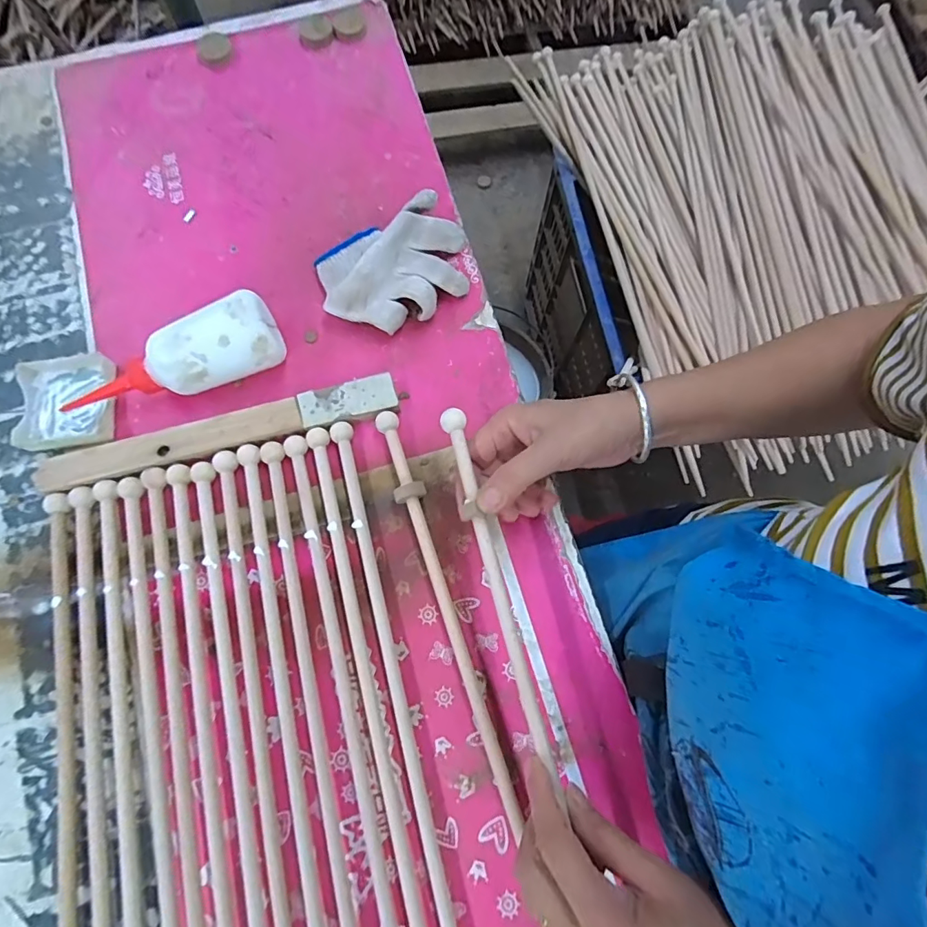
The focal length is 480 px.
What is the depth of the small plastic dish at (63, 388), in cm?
41.4
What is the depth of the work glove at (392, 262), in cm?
43.5
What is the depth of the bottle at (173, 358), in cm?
39.8
